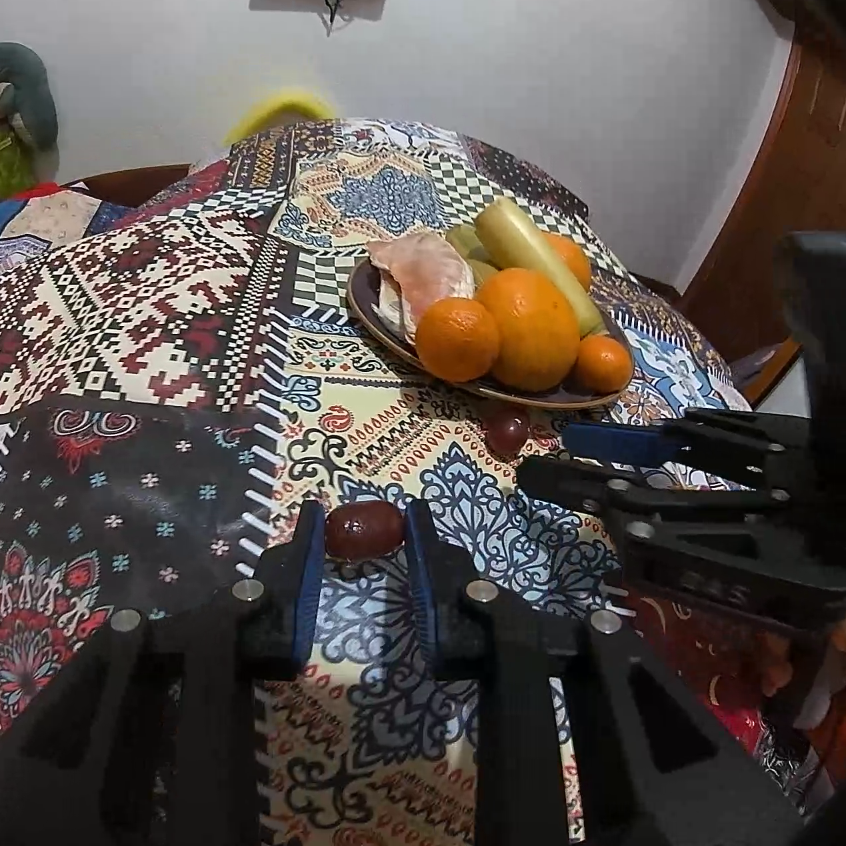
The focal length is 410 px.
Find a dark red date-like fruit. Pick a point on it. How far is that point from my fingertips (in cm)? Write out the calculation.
Where the fingertips would meet: pixel (367, 516), depth ~ 13.1 cm
Dark red date-like fruit: pixel (365, 529), depth ~ 12.0 cm
Ahead = object depth - fingertip depth = 12.0 - 13.1 = -1.1 cm
Right of the fingertips ~ -0.1 cm
Down from the fingertips ~ 0.1 cm
Straight-line distance = sqrt(ahead**2 + right**2 + down**2) = sqrt((-1.1)**2 + (-0.1)**2 + 0.1**2) = 1.1 cm
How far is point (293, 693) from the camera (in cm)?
9.8
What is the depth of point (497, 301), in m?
0.181
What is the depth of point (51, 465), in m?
0.131
